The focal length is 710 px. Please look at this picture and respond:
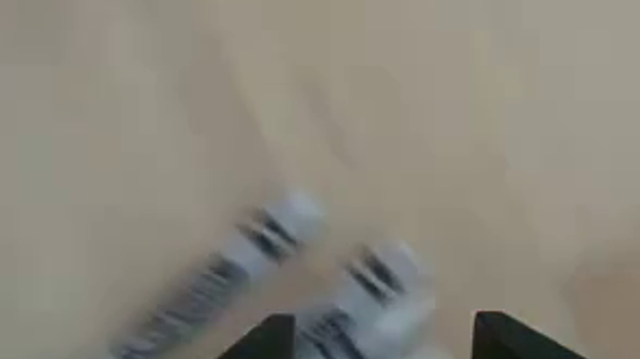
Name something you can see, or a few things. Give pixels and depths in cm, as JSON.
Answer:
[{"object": "desk", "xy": [506, 105], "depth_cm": 15.8}]

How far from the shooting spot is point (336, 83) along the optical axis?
159mm

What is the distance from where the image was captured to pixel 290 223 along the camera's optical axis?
152 millimetres

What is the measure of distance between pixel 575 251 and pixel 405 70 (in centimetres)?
5.5

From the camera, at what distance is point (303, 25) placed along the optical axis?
16.1 centimetres

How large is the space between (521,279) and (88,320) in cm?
9.3

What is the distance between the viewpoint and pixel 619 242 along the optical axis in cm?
15.3

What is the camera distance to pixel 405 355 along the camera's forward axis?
5.58 inches

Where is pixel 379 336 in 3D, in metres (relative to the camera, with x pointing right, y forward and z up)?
(0.012, 0.141, -0.032)

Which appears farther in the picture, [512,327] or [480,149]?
[480,149]

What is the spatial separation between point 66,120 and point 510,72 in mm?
99

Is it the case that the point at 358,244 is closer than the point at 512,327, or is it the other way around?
the point at 512,327

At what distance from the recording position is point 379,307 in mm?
143

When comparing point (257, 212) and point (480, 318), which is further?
point (257, 212)

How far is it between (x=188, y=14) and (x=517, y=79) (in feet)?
0.247

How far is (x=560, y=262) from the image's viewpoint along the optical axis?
15.2 cm

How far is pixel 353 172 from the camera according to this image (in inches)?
6.09

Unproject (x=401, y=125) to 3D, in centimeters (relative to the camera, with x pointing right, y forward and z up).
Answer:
(1.8, 15.7, 1.2)
